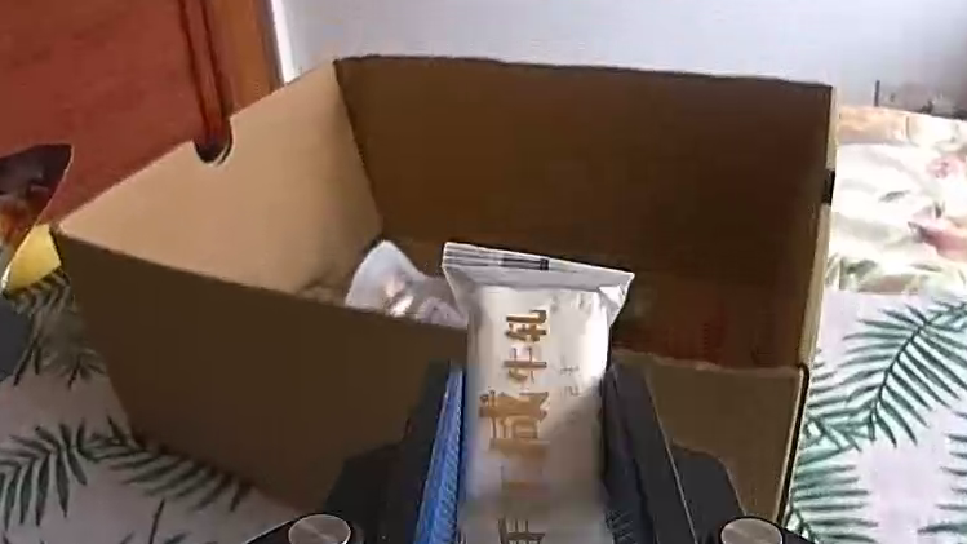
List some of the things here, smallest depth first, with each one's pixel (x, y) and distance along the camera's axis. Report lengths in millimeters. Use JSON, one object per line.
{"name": "cardboard box", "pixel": [208, 292], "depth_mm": 258}
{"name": "clear plastic package", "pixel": [386, 282], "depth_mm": 414}
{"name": "yellow object", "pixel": [36, 257], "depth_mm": 692}

